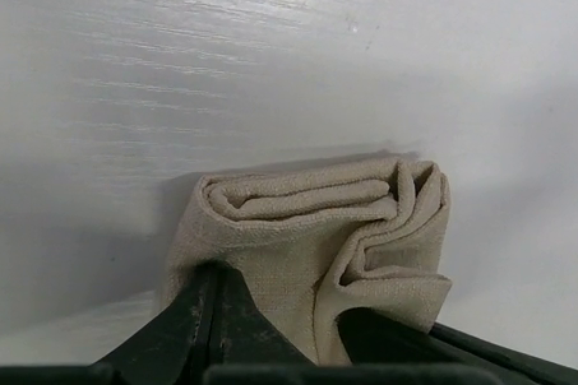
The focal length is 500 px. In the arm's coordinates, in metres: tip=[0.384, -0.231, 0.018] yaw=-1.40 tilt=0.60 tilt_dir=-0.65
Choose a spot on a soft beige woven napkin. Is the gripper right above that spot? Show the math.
Soft beige woven napkin: pixel (324, 242)
Going straight down, the gripper lands at: (210, 266)
Error right in the picture ≈ 0.034 m
Error up in the picture ≈ 0.005 m
Picture right, in the arm's axes = (cos(yaw), sin(yaw)) = (cos(-1.40), sin(-1.40)) = (0.170, -0.985)
Picture up, in the arm's axes = (-sin(yaw), cos(yaw)) = (0.985, 0.170)
Move = error right × picture right + error up × picture up = 0.034 × (0.170, -0.985) + 0.005 × (0.985, 0.170) = (0.011, -0.033) m
Target = tip + move = (0.384, -0.231) + (0.011, -0.033) = (0.395, -0.264) m
Distance to move = √(0.011² + (-0.033)²) = 0.035 m
Lined up (within 0.02 m)? 0.035 ≥ 0.02, so no
